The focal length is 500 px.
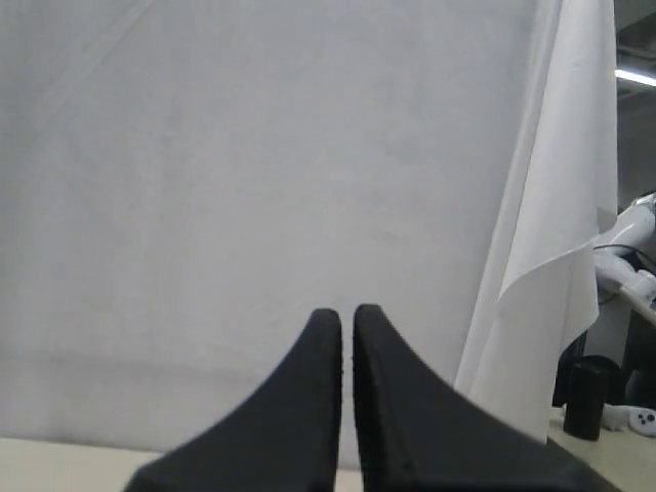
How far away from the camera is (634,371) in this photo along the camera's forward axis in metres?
1.06

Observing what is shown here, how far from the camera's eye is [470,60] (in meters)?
0.70

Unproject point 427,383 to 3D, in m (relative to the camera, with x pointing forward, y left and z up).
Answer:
(0.080, -0.016, -0.025)

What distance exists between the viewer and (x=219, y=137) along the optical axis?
676 millimetres

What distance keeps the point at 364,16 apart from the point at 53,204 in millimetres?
479

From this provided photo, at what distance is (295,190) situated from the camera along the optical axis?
0.69 metres

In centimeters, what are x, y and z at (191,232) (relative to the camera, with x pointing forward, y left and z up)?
(68.0, 18.2, -1.1)

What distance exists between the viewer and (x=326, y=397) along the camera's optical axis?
7.6 centimetres

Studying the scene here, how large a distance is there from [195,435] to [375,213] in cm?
39.2

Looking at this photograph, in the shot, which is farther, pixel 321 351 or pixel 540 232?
pixel 540 232

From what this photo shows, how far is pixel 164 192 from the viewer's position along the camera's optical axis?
2.210 ft

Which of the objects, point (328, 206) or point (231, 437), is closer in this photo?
point (231, 437)

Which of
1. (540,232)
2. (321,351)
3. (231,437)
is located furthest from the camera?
(540,232)

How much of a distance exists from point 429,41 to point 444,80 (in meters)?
0.06

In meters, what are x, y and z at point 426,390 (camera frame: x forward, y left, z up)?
(0.077, -0.015, -0.025)

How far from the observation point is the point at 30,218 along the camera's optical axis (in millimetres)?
661

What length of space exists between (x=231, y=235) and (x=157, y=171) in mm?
128

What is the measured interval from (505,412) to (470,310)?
139 mm

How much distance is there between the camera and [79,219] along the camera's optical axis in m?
0.67

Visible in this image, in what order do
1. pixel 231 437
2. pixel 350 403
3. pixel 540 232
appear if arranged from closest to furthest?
pixel 231 437 < pixel 540 232 < pixel 350 403

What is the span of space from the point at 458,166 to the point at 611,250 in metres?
0.54

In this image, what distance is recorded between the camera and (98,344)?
2.242ft
